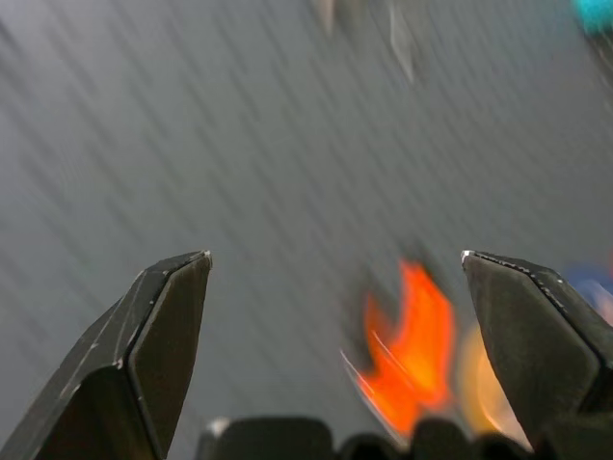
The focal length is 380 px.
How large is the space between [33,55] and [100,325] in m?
0.138

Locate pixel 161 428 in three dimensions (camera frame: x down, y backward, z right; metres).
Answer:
(0.037, -0.070, -0.027)

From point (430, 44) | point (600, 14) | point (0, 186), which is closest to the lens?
point (0, 186)

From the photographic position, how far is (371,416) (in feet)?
0.698

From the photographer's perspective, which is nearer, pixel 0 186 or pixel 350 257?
pixel 0 186

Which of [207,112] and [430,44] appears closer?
[207,112]

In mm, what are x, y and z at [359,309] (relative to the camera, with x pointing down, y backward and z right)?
(44, -212, 30)

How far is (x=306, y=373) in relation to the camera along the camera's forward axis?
19.7cm

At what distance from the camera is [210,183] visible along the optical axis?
0.178m

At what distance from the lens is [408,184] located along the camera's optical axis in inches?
8.96

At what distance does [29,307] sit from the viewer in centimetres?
15.1

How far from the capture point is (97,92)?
0.158m

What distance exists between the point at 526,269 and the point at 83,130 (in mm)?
167

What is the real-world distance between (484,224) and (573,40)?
0.173 meters

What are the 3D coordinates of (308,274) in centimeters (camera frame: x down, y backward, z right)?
(2.3, -20.0, 0.1)

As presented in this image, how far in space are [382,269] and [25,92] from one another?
0.186m

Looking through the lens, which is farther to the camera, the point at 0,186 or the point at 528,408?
the point at 0,186

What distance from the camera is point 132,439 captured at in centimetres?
6.4

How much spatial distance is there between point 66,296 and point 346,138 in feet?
0.504

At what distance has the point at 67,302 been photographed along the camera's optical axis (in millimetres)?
156

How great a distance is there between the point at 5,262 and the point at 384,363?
180 mm

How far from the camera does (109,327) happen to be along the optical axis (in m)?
0.066

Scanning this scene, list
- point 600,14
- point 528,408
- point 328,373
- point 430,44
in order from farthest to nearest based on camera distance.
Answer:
point 600,14, point 430,44, point 328,373, point 528,408
